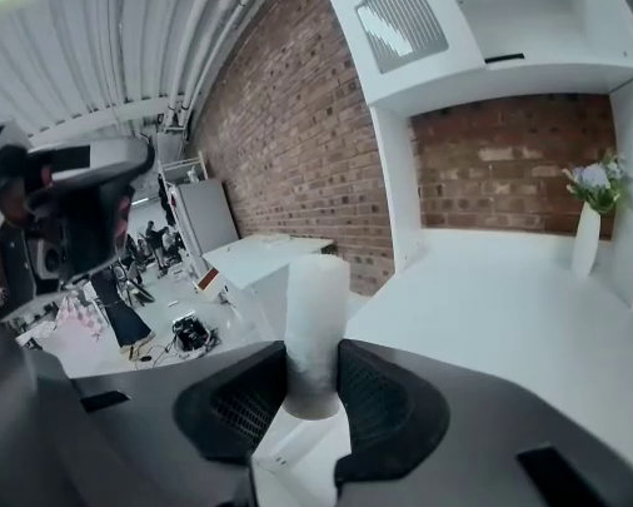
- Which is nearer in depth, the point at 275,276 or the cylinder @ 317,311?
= cylinder @ 317,311
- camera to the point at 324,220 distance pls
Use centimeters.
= 114.1
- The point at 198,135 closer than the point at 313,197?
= No.
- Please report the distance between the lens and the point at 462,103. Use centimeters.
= 39.6
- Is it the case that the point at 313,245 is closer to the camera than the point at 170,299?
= Yes.
